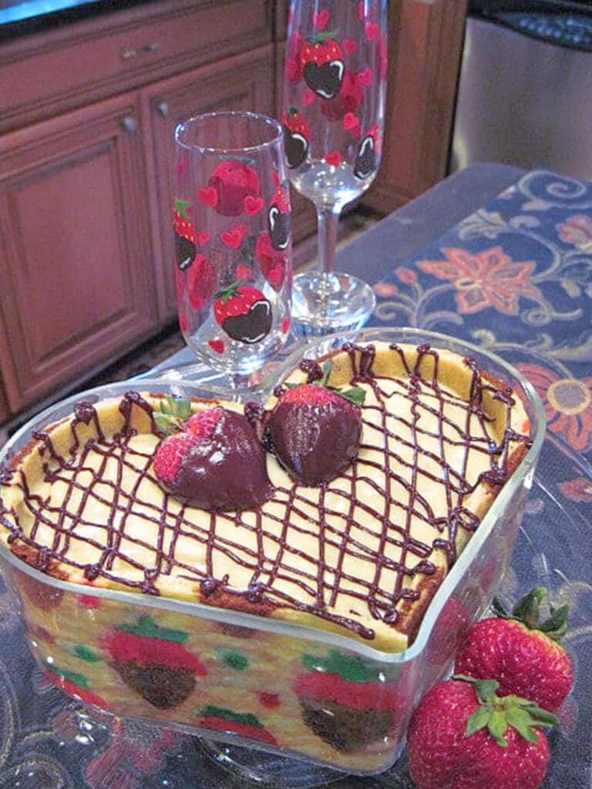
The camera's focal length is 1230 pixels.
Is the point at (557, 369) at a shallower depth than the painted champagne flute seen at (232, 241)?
No
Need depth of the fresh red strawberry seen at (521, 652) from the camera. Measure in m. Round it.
0.49 m
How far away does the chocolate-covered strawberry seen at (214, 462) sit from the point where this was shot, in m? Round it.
0.51 m
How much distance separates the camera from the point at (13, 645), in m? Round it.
0.54 m
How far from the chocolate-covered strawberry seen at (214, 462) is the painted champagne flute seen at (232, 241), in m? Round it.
0.12 m
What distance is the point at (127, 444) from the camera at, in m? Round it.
0.55 m
